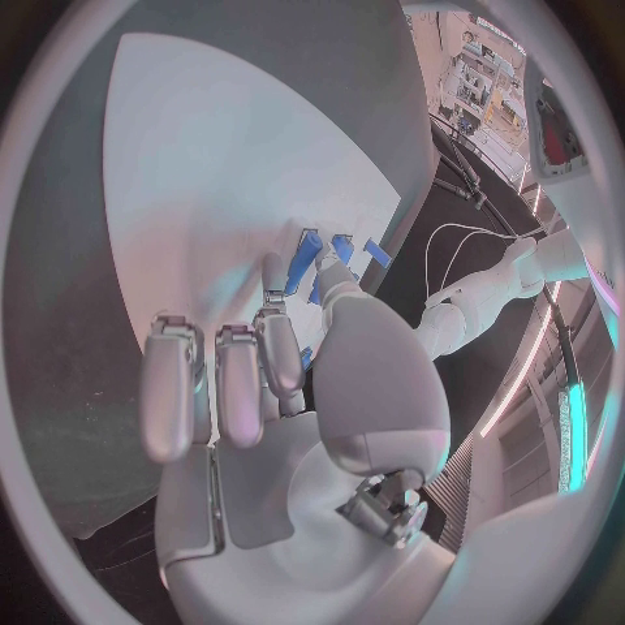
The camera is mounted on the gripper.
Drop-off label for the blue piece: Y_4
camera to the board at [222, 156] distance pls
Measure in centimeters. Roughly is fine.
Around 6 centimetres
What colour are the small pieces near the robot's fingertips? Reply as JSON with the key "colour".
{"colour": "blue"}
Which is closest to the camera between pixel [264, 139] and pixel [401, 156]?
Pixel [264, 139]
Is pixel [375, 132] nearer the camera than pixel [210, 300], or is it the reverse?
Pixel [210, 300]
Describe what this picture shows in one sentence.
A robotic hand reaches toward small blue pieces on a pale flat surface, with another robot arm and a cluttered room in the background.
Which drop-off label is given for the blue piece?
The drop-off label for the blue piece is Y_4.
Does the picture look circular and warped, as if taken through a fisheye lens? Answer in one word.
Yes
